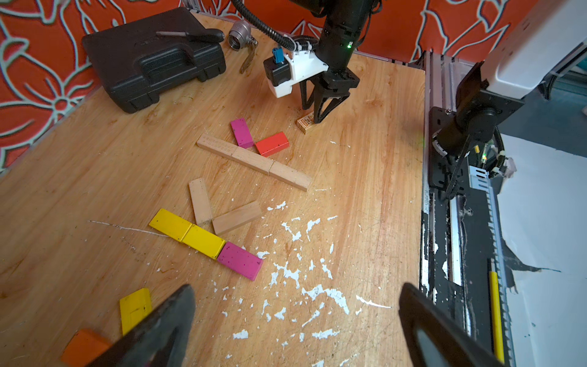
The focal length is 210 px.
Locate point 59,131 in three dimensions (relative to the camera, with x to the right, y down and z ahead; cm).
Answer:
(-46.4, -8.4, 40.0)

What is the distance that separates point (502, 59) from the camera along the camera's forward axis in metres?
0.270

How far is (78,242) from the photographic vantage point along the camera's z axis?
1.021 ft

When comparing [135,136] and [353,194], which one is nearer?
[353,194]

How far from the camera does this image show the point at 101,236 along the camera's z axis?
31.7cm

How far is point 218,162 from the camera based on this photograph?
1.268 ft

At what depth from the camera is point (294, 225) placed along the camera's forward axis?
0.340 metres

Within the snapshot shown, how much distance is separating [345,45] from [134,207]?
0.419m

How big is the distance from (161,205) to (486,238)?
549 mm

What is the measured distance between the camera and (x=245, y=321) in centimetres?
27.8

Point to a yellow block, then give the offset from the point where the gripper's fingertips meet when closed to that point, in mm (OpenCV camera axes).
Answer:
(134, 307), offset (-212, 109, 172)

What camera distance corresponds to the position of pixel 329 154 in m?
0.408

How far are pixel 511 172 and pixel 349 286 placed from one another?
0.392 metres

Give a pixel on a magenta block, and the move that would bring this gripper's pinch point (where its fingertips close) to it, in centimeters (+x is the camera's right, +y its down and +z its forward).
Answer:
[240,261], offset (-8.3, 6.3, 20.2)

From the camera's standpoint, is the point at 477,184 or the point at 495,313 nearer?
the point at 495,313

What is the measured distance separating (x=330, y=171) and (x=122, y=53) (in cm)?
47.2

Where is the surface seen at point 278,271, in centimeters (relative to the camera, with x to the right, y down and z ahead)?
(-2.8, 13.2, 30.8)

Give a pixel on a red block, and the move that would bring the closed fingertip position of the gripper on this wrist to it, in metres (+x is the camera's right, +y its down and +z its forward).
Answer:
[272,143], offset (-0.047, -0.110, 0.300)

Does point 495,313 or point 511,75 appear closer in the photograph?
point 511,75

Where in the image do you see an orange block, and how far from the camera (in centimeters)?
[83, 346], 24.8 centimeters

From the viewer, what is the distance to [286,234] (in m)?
0.333
